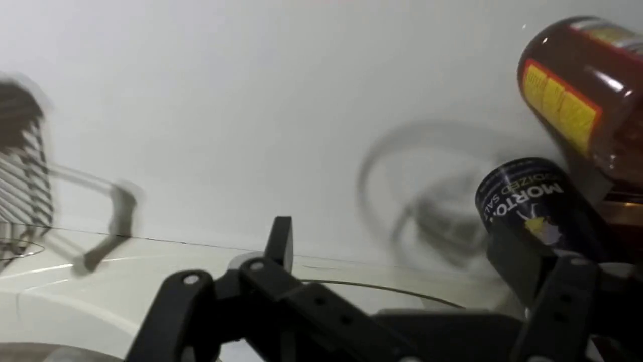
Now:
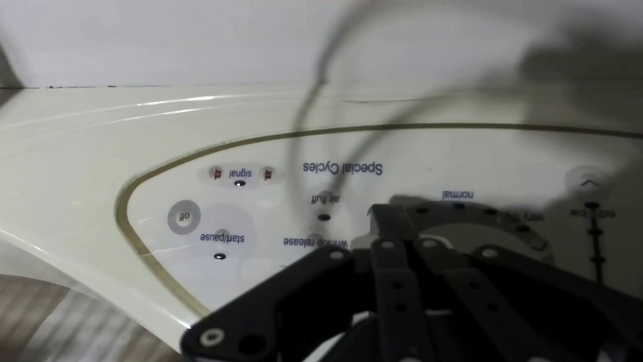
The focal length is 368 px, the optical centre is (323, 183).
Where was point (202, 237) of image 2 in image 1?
hidden
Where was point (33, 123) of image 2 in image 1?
[136, 258]
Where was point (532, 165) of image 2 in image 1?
[383, 305]
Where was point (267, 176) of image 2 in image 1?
hidden
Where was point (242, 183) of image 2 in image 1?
hidden
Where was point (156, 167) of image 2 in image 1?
hidden
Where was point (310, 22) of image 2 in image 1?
[294, 234]
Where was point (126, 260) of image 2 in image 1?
hidden
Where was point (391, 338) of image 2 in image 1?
on the gripper
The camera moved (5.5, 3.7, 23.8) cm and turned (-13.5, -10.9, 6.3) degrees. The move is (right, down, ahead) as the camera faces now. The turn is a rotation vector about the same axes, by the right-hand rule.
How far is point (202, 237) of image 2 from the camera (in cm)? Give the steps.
In image 1: hidden, so can't triangulate
Depth ≈ 19.5 cm
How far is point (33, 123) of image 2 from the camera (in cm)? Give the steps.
In image 1: (136, 258)
Lens distortion: small
Without the rotation = (136, 258) rotated by (13.5, 10.9, -6.3) degrees = (224, 183)
Parallax in x = 224 - 33 = 191 px
Pixels from centre = 224 - 323 = -99 px
Depth = (focal length * move right - pixels from centre * move ahead) / parallax = (368 * 5.5 - (-99) * 23.8) / 191 = (2024 - (-2356.2)) / 191 = 4380.2 / 191 = 22.9 cm
